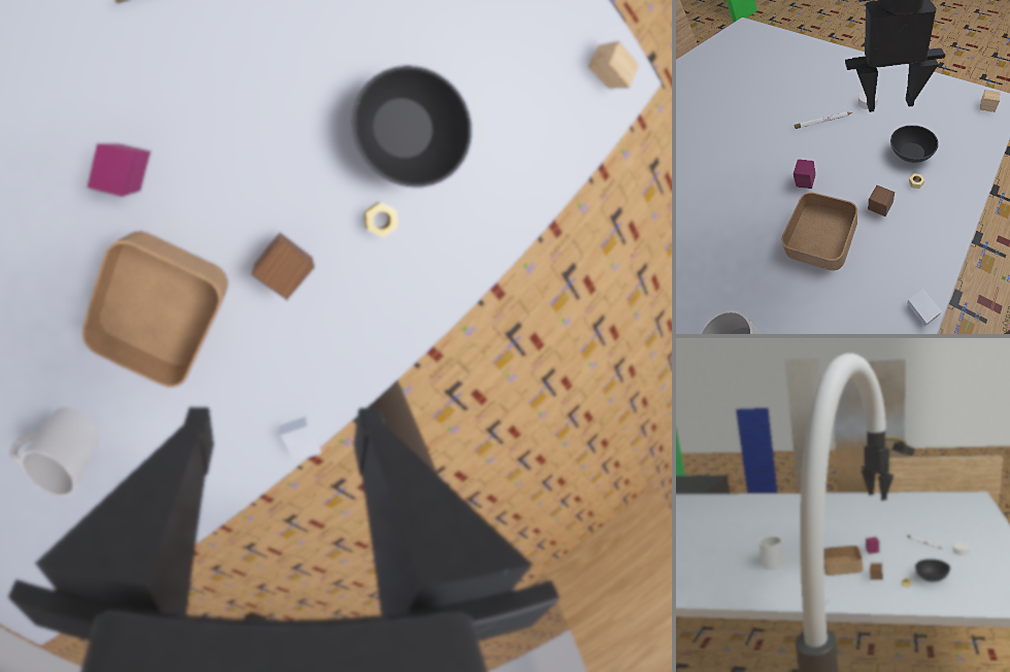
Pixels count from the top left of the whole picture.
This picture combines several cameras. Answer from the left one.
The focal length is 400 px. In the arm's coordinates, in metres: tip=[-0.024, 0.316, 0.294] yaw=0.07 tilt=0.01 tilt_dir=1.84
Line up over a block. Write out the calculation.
Block: at (283, 267)
Going straight down, the gripper lands at: (284, 261)
Offset right in the image ~ -0.001 m
Offset up in the image ~ -0.005 m
Image right, in the arm's axes = (cos(yaw), sin(yaw)) = (cos(0.07), sin(0.07)) = (0.998, 0.070)
Image up, in the arm's axes = (-sin(yaw), cos(yaw)) = (-0.070, 0.998)
Move = offset right * image right + offset up * image up = -0.001 * (0.998, 0.070) + (-0.005) * (-0.070, 0.998) = (-0.001, -0.005) m
Target = tip + move = (-0.024, 0.316) + (-0.001, -0.005) = (-0.025, 0.311) m
Distance to move = sqrt((-0.001)**2 + (-0.005)**2) = 0.005 m
Lined up before the move (within 0.02 m)? 0.005 < 0.02, so yes
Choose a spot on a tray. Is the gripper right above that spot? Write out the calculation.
Tray: at (152, 307)
Going straight down, the gripper lands at: (284, 261)
Offset right in the image ~ -0.125 m
Offset up in the image ~ -0.052 m
Image right, in the arm's axes = (cos(yaw), sin(yaw)) = (cos(0.07), sin(0.07)) = (0.998, 0.070)
Image up, in the arm's axes = (-sin(yaw), cos(yaw)) = (-0.070, 0.998)
Move = offset right * image right + offset up * image up = -0.125 * (0.998, 0.070) + (-0.052) * (-0.070, 0.998) = (-0.121, -0.061) m
Target = tip + move = (-0.024, 0.316) + (-0.121, -0.061) = (-0.145, 0.255) m
Distance to move = sqrt((-0.121)**2 + (-0.061)**2) = 0.136 m
Lined up (within 0.02 m)? 0.136 >= 0.02, so no
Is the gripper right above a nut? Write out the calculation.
Nut: at (387, 226)
Going straight down, the gripper lands at: (284, 261)
Offset right in the image ~ 0.087 m
Offset up in the image ~ 0.025 m
Image right, in the arm's axes = (cos(yaw), sin(yaw)) = (cos(0.07), sin(0.07)) = (0.998, 0.070)
Image up, in the arm's axes = (-sin(yaw), cos(yaw)) = (-0.070, 0.998)
Move = offset right * image right + offset up * image up = 0.087 * (0.998, 0.070) + 0.025 * (-0.070, 0.998) = (0.085, 0.031) m
Target = tip + move = (-0.024, 0.316) + (0.085, 0.031) = (0.061, 0.347) m
Distance to move = sqrt(0.085**2 + 0.031**2) = 0.090 m
Lined up (within 0.02 m)? 0.090 >= 0.02, so no
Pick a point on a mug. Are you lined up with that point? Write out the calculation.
Mug: at (62, 443)
Going straight down, the gripper lands at: (284, 261)
Offset right in the image ~ -0.240 m
Offset up in the image ~ -0.186 m
Image right, in the arm's axes = (cos(yaw), sin(yaw)) = (cos(0.07), sin(0.07)) = (0.998, 0.070)
Image up, in the arm's axes = (-sin(yaw), cos(yaw)) = (-0.070, 0.998)
Move = offset right * image right + offset up * image up = -0.240 * (0.998, 0.070) + (-0.186) * (-0.070, 0.998) = (-0.226, -0.202) m
Target = tip + move = (-0.024, 0.316) + (-0.226, -0.202) = (-0.250, 0.114) m
Distance to move = sqrt((-0.226)**2 + (-0.202)**2) = 0.303 m
Lined up (within 0.02 m)? 0.303 >= 0.02, so no
